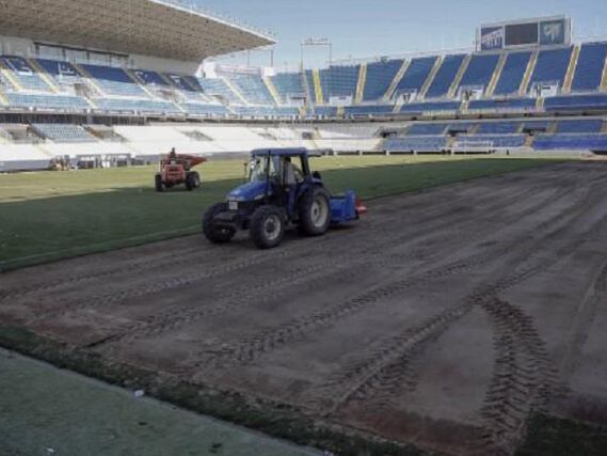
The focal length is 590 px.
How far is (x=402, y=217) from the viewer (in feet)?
52.0

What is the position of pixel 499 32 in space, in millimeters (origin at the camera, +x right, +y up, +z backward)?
(25698, 25545, -76244)

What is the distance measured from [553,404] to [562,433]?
51cm

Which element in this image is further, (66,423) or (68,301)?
(68,301)

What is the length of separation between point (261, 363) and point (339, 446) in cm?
175

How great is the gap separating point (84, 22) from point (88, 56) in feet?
25.3

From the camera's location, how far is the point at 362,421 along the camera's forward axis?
14.9ft

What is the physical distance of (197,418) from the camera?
183 inches

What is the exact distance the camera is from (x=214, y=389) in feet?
17.1

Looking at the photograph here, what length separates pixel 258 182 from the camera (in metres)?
12.1

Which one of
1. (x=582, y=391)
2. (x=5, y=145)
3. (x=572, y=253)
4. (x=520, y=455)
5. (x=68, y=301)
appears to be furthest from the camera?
(x=5, y=145)

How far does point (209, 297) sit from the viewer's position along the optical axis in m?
8.21

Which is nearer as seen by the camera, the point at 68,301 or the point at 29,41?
the point at 68,301

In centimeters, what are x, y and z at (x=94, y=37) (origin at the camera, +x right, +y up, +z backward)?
(-2103, 1912, -5959)

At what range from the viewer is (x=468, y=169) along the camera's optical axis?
121 ft

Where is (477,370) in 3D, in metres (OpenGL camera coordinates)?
(1.63, -1.33, -5.47)

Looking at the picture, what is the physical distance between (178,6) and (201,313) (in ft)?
170

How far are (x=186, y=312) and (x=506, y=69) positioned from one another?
74425 mm

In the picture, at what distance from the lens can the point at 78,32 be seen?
56981mm

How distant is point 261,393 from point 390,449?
141 cm

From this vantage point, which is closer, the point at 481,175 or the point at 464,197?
the point at 464,197

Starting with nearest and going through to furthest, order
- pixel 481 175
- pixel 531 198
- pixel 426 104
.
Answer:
pixel 531 198
pixel 481 175
pixel 426 104

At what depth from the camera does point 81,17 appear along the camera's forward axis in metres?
52.5
